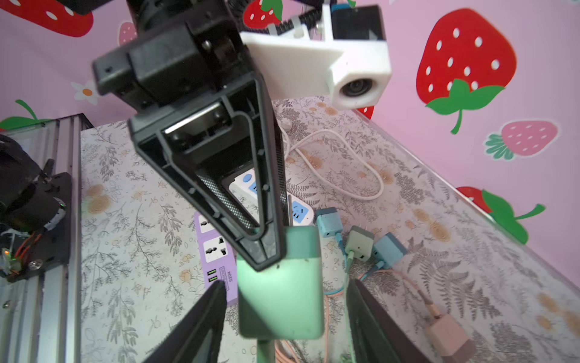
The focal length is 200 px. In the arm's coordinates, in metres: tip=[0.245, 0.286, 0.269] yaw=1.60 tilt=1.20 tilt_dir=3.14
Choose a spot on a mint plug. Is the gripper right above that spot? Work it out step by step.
Mint plug: pixel (278, 301)
Spot straight below the gripper: (287, 294)
Offset right in the picture ~ -0.005 m
Offset up in the picture ~ -0.005 m
Picture right, in the arm's axes = (cos(yaw), sin(yaw)) = (cos(1.60), sin(1.60)) = (-0.029, 1.000)
Picture up, in the arm's axes = (-sin(yaw), cos(yaw)) = (-1.000, -0.029)
Move = offset right * picture right + offset up * picture up = -0.005 * (-0.029, 1.000) + (-0.005) * (-1.000, -0.029) = (0.005, -0.005) m
New position = tip + move = (0.245, 0.286) + (0.005, -0.005) = (0.250, 0.281) m
Distance to move = sqrt(0.005**2 + (-0.005)**2) = 0.007 m
Lined up (within 0.02 m)? 0.007 < 0.02, so yes
